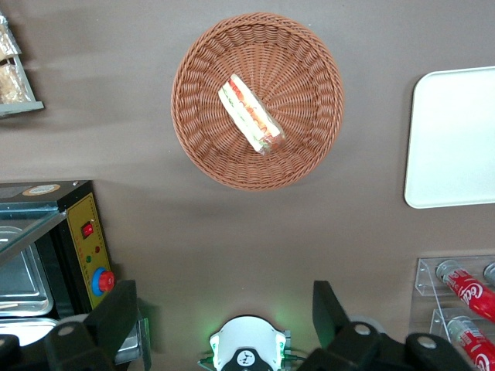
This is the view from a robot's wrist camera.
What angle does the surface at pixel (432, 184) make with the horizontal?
1 deg
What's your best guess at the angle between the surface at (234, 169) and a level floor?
51 deg
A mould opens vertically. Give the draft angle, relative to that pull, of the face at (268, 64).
89 deg
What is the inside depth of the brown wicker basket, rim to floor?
0.044 meters
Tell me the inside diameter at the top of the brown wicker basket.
0.278 meters
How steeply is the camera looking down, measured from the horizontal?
71 deg
